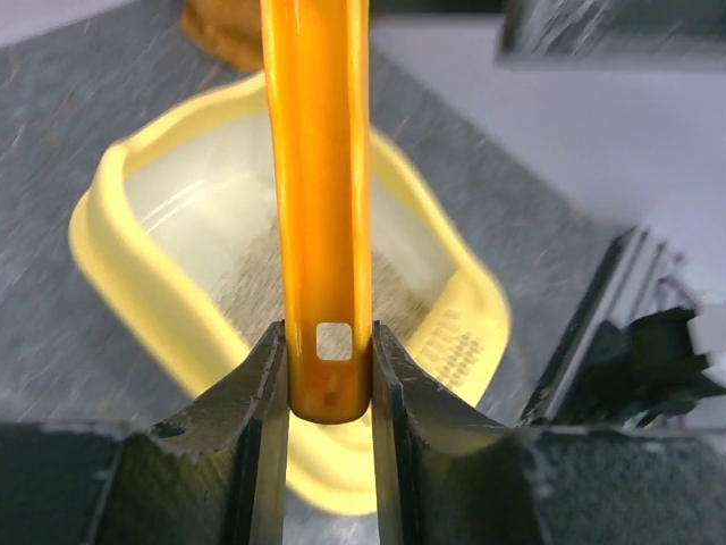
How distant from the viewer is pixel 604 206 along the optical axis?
770 millimetres

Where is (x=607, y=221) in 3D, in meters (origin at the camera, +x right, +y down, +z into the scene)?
(0.378, -0.078, 0.776)

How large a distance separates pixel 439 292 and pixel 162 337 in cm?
29.6

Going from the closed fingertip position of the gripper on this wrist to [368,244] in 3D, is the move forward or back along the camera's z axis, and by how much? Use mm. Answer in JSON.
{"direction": "back", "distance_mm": 27}

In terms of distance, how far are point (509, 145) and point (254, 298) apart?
0.48 m

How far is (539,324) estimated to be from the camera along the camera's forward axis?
60.4cm

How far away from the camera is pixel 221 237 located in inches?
19.98

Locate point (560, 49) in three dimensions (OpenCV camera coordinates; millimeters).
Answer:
(37, -42, 93)

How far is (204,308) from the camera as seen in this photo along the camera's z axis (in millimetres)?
322

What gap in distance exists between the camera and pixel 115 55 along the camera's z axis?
1.905 feet

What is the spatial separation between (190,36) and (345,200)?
640 mm

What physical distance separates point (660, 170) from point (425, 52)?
1.252 ft

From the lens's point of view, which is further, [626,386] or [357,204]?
[626,386]

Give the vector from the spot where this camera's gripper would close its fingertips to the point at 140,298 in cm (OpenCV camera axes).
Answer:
(-15.3, 0.0, 19.9)

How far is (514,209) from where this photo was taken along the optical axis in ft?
2.25

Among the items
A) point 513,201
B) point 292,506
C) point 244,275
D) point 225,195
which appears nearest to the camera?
point 292,506

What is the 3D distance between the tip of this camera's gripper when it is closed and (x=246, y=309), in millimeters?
347

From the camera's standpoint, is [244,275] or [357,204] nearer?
[357,204]

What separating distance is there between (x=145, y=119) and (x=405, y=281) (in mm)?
350

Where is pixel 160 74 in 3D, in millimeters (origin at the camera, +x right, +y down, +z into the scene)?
(-250, -244, 589)

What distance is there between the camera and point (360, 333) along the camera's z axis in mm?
125

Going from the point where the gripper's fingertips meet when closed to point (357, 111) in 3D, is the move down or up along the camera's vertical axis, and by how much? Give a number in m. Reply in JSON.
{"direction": "up", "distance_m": 0.055}

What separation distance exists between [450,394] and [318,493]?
0.948 feet

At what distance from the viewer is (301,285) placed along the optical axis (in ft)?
0.40

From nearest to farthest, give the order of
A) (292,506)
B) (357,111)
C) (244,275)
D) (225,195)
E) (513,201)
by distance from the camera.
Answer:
1. (357,111)
2. (292,506)
3. (244,275)
4. (225,195)
5. (513,201)

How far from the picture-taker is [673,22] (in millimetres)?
98

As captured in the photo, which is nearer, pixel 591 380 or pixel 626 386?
pixel 626 386
